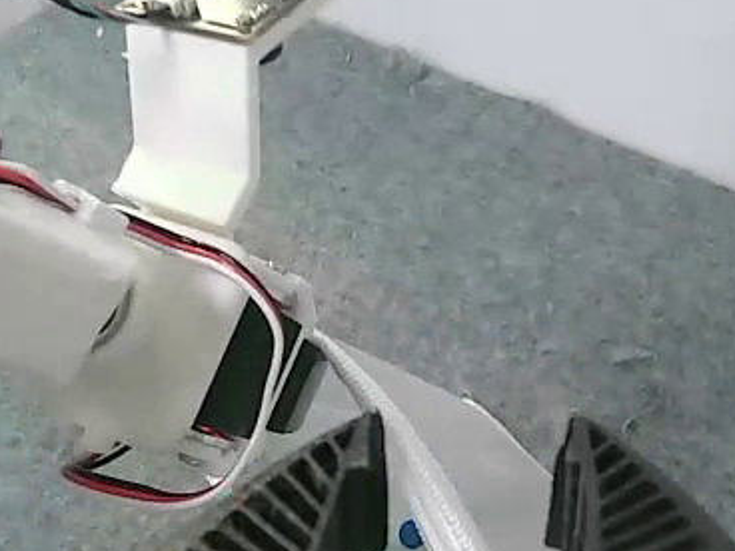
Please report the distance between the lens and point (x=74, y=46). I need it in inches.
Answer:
Approximately 26in.
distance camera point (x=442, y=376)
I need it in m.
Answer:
Approximately 0.43m.
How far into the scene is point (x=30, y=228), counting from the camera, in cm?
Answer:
Approximately 15cm.
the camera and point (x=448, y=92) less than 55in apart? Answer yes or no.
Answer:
Yes.
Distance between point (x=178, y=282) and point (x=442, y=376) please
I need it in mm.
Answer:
Approximately 257mm.
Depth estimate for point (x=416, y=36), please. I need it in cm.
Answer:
Approximately 63cm.
